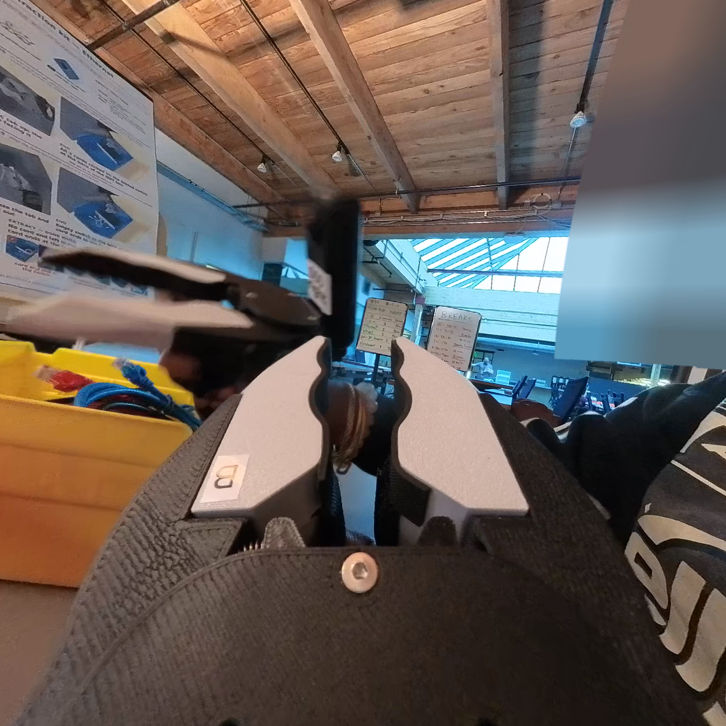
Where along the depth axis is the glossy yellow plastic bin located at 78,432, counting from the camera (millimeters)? Approx. 157 mm
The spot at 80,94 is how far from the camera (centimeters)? Approx. 48.0 cm
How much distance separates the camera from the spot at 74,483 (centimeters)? Approx. 16.0 cm
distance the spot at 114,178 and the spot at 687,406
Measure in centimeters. Approx. 80.1 cm
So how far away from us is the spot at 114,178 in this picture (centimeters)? Approx. 50.4 cm
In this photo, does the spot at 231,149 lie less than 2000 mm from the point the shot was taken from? No
